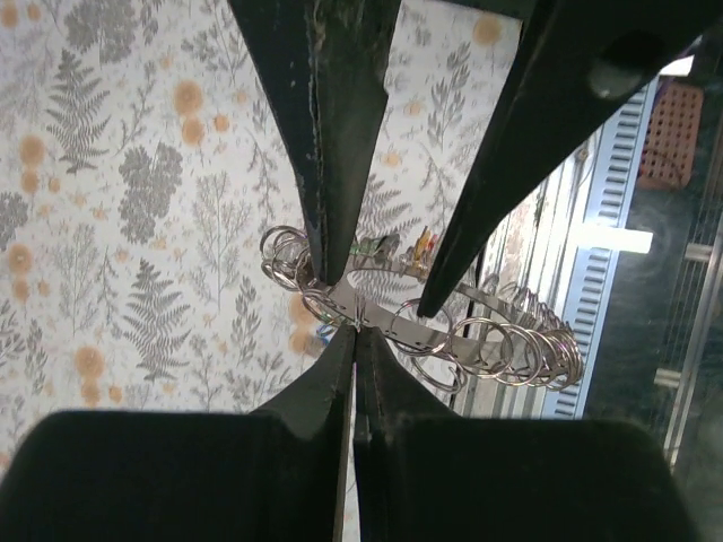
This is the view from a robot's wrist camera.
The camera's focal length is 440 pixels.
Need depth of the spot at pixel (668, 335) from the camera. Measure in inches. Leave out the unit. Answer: 17.0
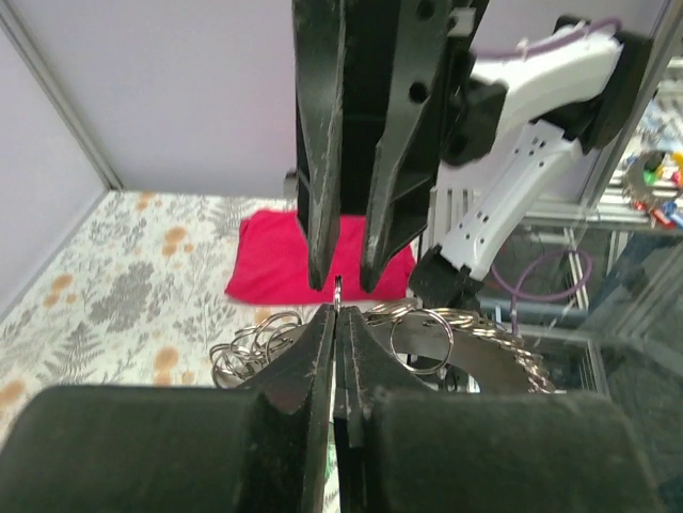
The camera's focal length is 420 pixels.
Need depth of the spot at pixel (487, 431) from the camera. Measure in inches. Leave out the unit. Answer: 1.2
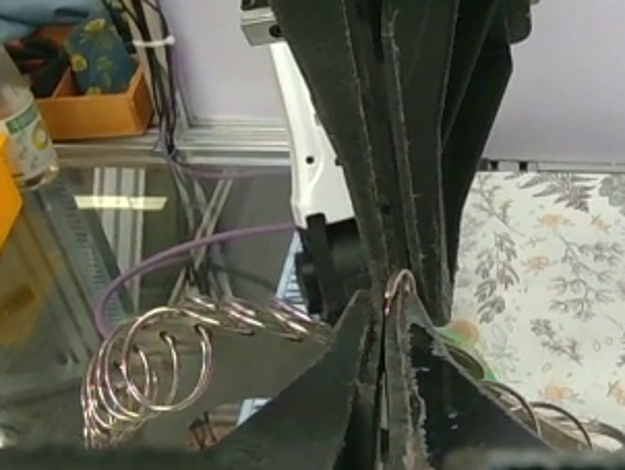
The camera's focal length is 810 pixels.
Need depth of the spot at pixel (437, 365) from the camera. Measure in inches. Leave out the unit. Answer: 4.1
